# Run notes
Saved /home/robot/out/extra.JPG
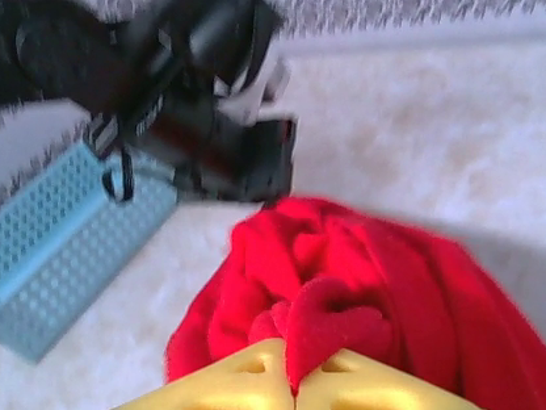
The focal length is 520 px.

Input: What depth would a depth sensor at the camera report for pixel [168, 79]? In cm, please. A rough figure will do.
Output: 30
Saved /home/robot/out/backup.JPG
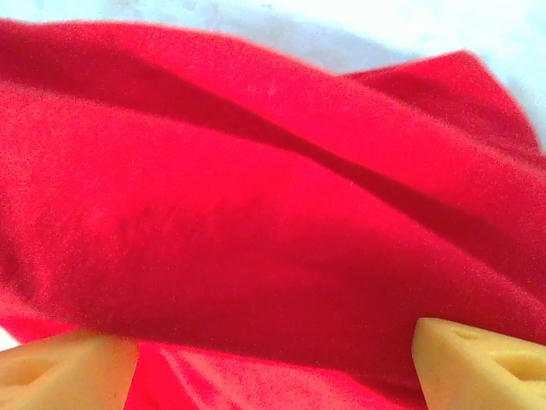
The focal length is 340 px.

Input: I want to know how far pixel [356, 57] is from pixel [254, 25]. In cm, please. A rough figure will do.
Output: 7
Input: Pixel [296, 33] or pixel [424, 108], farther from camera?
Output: pixel [296, 33]
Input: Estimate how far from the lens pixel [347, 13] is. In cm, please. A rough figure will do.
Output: 21
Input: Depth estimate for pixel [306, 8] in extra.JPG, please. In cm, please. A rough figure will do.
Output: 79
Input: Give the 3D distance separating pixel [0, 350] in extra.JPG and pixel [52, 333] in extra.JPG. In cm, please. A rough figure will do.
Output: 9
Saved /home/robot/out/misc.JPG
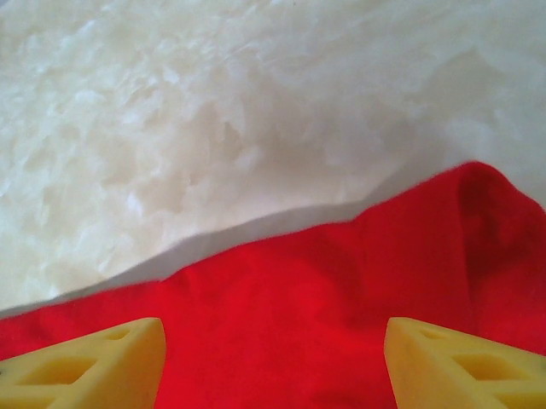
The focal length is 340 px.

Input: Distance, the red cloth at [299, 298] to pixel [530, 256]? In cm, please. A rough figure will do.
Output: 9
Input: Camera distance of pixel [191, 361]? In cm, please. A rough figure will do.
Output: 17
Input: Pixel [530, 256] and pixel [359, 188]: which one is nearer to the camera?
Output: pixel [530, 256]
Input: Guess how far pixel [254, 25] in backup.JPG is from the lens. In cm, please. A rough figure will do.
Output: 22
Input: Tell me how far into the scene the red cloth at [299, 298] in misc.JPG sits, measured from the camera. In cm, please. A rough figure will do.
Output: 16
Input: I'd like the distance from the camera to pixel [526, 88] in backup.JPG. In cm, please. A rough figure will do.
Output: 19
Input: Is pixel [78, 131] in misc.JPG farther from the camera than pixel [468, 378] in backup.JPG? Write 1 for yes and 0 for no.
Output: 1
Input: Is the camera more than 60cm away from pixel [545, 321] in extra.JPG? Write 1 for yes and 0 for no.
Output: 0
